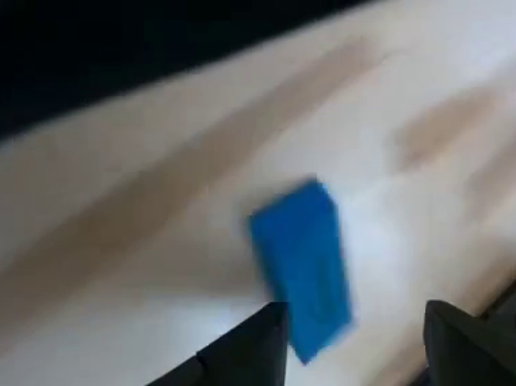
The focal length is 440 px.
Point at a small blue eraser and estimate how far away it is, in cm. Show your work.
Pixel: (301, 267)
Edge pixels: (270, 286), (342, 257)
Apparent size = √((342 − 270)² + (286 − 257)²) = 78 px
True size ≈ 2.1 cm
Distance = focal length × true size ÷ apparent size = 440 × 2.1 ÷ 78 = 11.8 cm
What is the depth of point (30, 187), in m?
0.070
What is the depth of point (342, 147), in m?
0.106
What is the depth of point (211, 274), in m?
0.099
